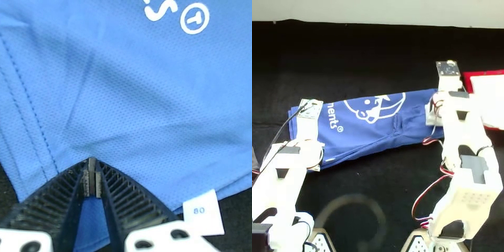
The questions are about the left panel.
From this vantage point, how far off is point (x=59, y=165), in inches? Leave out the unit. -> 5.0
Find the distance between point (x=226, y=57) and the camera. [inches] Leave out the unit. -> 5.5
Say the depth of the small white tag at (x=203, y=212). [inches] Leave out the unit. -> 5.2
Need depth of point (x=25, y=109) from the camera. [inches] Leave out the unit. -> 4.8
